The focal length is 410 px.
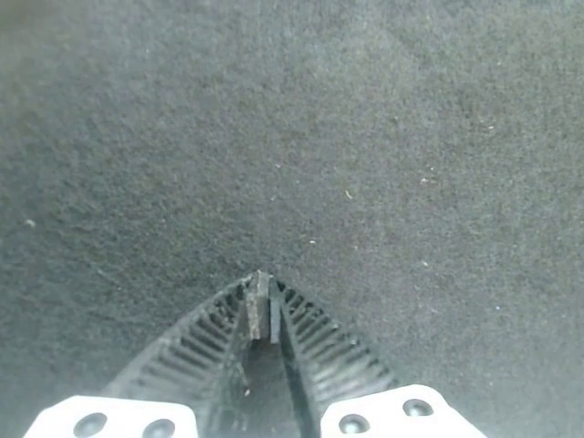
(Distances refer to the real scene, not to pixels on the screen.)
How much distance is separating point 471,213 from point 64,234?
12.6 cm

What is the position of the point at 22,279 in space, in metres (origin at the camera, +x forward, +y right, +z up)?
(0.119, -0.080, -0.017)

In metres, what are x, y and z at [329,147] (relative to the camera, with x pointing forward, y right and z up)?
(0.130, 0.009, 0.023)

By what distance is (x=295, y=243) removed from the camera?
13.0 cm

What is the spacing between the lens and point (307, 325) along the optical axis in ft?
0.338

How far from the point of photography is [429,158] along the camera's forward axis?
0.134m

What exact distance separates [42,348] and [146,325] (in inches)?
1.18

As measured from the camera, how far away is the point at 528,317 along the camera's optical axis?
0.465 feet

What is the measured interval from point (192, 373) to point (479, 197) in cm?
10.4

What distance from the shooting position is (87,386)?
0.123 meters

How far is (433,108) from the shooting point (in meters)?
0.133

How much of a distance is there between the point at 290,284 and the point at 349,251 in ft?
0.072

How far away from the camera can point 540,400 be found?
144 millimetres

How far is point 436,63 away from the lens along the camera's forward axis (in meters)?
0.132
